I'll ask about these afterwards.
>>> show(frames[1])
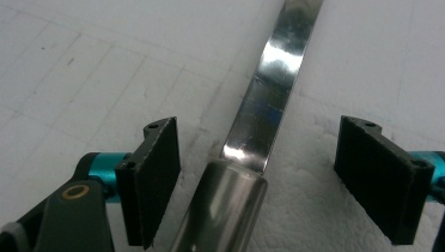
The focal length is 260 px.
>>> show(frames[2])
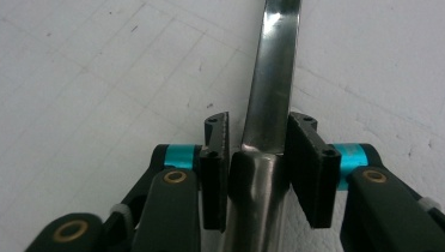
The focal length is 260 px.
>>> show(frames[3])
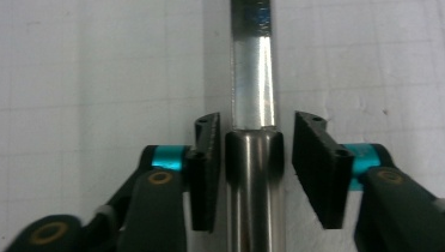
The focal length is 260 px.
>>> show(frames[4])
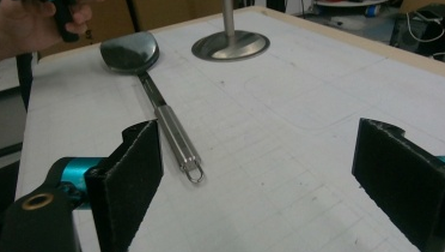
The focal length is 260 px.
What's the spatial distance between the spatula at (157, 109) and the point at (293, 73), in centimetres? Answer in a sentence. As the crow flies, the spatula at (157, 109) to the point at (293, 73) is 20.3 centimeters.
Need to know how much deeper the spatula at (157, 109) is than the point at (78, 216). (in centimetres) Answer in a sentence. The distance from the camera to the spatula at (157, 109) exceeds that to the point at (78, 216) by 8.7 centimeters.
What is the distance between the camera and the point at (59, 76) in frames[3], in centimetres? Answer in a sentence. The range from the camera to the point at (59, 76) in frames[3] is 11.9 centimeters.
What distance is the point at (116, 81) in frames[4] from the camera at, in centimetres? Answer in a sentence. In camera coordinates, the point at (116, 81) in frames[4] has a depth of 42.1 centimeters.
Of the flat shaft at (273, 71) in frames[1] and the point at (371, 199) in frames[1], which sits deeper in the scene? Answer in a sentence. Comparing the flat shaft at (273, 71) in frames[1] with the point at (371, 199) in frames[1], the object at greater depth is the flat shaft at (273, 71) in frames[1].
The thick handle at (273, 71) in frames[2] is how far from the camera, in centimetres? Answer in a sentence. From where the picture was taken, the thick handle at (273, 71) in frames[2] is about 9.9 centimeters away.
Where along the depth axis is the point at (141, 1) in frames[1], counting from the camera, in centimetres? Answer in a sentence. Along the camera's viewing axis, the point at (141, 1) in frames[1] is 13.7 centimeters out.
